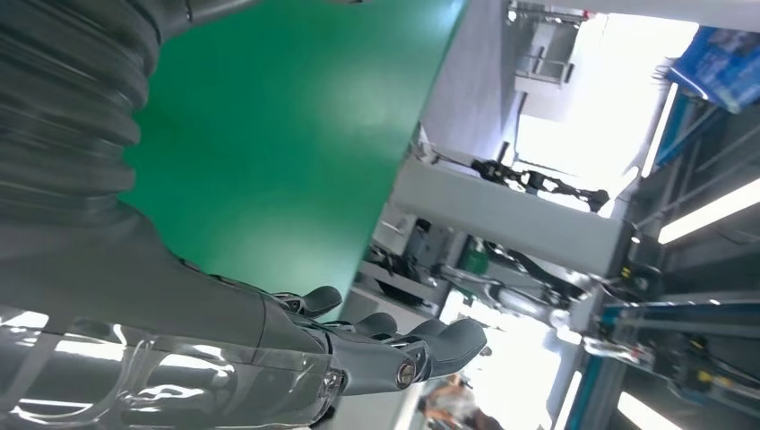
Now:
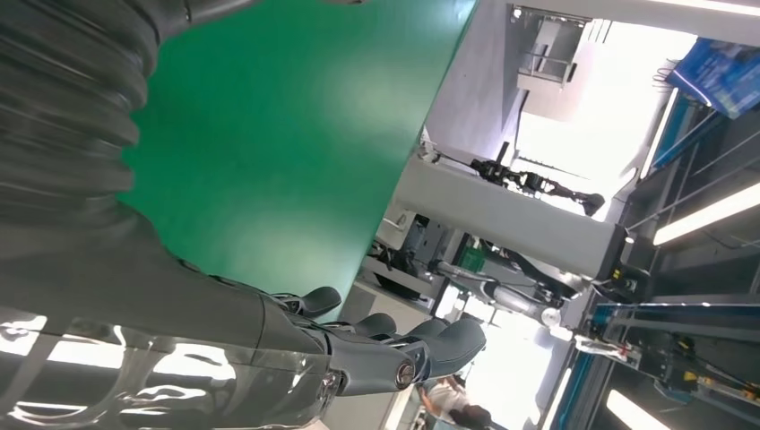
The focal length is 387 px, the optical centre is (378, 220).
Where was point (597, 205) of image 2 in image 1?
[602, 201]
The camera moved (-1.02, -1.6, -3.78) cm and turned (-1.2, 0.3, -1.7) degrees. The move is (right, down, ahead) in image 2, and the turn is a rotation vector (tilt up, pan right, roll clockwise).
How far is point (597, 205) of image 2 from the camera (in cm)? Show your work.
Match in image 1: (602, 201)
Lens distortion: small
Without the rotation = (602, 201) rotated by (1.2, -0.3, 1.7) degrees = (600, 200)
Disparity in y = 200 - 205 = -5 px, too small to triangulate
Depth by eye: about 149.0 cm
